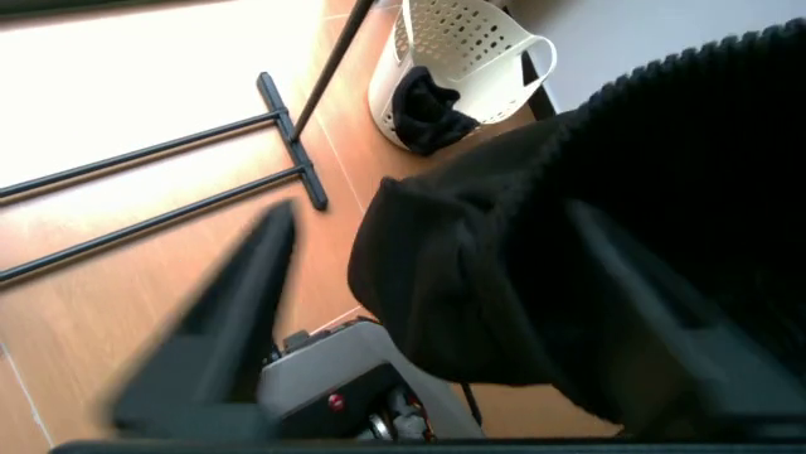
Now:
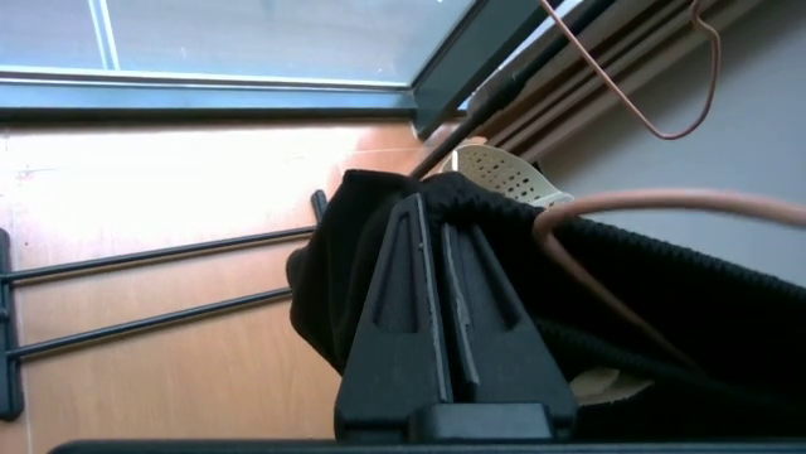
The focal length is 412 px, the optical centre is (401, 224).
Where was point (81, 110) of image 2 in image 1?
out of view
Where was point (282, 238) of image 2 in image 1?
[233, 133]
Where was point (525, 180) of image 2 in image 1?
[493, 28]
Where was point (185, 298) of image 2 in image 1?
[139, 210]
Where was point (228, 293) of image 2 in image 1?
[185, 198]
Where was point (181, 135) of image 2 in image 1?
[84, 24]
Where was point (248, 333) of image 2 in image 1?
[217, 236]
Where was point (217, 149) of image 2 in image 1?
[132, 37]
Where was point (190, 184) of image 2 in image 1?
[112, 84]
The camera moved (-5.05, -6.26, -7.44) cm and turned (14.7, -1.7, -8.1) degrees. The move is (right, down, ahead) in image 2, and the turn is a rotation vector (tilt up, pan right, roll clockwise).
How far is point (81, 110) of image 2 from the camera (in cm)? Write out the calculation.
Same point in image 1: out of view, so can't triangulate
Depth ≈ 109.5 cm
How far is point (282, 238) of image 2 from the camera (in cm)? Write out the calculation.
Same point in image 1: (233, 133)
Lens distortion: small
Corrected for the turn = (233, 133) rotated by (-14.7, 1.7, 8.1) degrees = (258, 219)
Disparity in x = 258 − 282 = -24 px
Pixels from centre = 258 − 401 = -143 px
Depth = (focal length × move right − pixels from centre × move ahead) ÷ disparity = (412 × (-5.05) − (-143) × (-7.44)) ÷ (-24) = (-2080.6 − 1063.92) ÷ (-24) = -3144.52 ÷ (-24) = 131.0 cm
